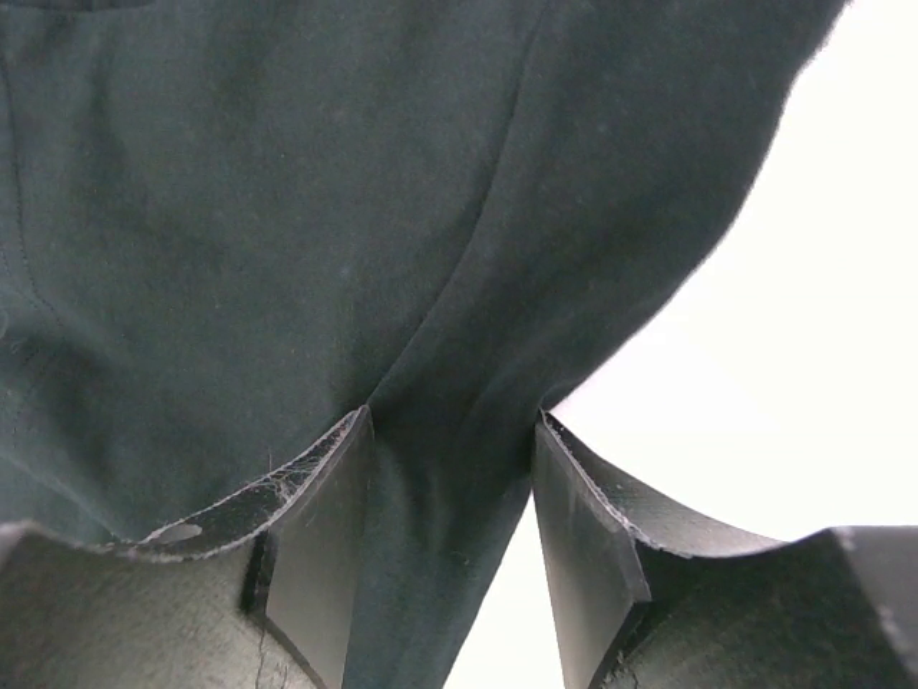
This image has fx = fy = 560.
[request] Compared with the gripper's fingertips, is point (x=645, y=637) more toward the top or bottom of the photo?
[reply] Point (x=645, y=637) is closer to the bottom edge than the gripper's fingertips.
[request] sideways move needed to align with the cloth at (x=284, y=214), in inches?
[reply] I'd say 1.8 in left.
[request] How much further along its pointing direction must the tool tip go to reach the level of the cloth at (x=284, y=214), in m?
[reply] Roughly 0.048 m ahead of the tips.
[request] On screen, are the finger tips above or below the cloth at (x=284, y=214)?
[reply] In the image, the finger tips are below the cloth at (x=284, y=214).
